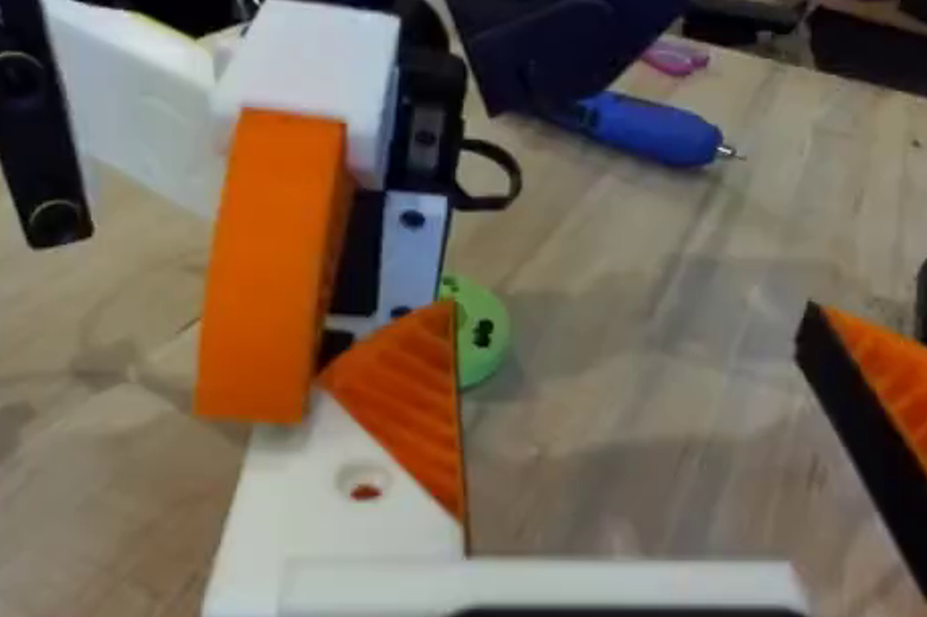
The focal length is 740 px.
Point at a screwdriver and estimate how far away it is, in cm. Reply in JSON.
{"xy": [640, 128], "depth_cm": 62.5}
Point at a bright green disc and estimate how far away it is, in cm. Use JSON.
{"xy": [484, 334], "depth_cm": 40.8}
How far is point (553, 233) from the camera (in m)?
0.538
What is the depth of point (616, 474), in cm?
36.7
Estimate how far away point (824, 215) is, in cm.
60.0
